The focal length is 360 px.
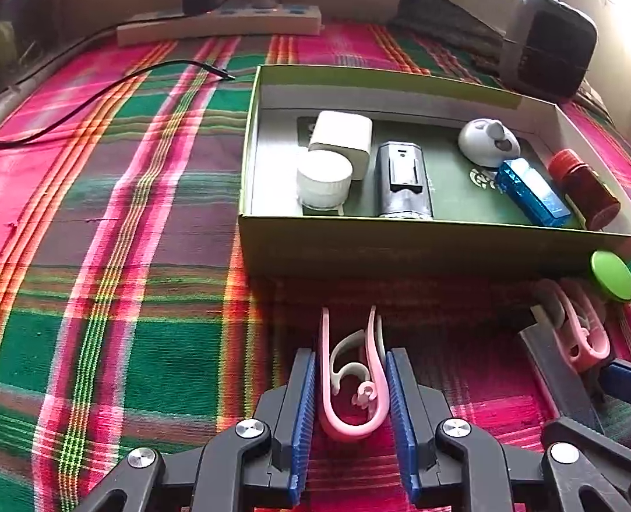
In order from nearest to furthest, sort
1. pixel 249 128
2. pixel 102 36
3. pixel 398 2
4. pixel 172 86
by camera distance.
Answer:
1. pixel 249 128
2. pixel 172 86
3. pixel 102 36
4. pixel 398 2

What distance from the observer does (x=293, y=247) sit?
0.443 feet

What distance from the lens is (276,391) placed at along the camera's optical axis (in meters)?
0.095

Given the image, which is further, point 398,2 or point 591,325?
point 398,2

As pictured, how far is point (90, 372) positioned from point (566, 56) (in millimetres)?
501

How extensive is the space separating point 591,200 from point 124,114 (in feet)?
1.087

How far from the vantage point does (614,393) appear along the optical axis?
0.371 ft

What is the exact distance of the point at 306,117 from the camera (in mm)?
231

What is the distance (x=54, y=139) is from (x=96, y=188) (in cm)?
9.3

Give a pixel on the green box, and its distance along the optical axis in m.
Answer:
(406, 248), 0.141 m

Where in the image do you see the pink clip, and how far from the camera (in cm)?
[351,385], 12.4 cm

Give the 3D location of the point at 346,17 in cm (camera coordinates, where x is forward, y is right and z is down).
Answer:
(44.8, 3.8, -35.6)

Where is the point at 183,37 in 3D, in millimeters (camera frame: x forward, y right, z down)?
(353, -163, -261)

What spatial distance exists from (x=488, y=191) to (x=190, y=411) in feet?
0.653

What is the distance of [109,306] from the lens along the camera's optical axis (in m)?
0.134

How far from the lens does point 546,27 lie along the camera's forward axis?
27.6 cm

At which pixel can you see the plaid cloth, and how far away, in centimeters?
[115, 338], 12.6 centimeters

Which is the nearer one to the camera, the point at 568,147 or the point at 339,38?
the point at 568,147

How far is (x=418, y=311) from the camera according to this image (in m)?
0.146

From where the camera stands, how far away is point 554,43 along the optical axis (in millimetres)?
287
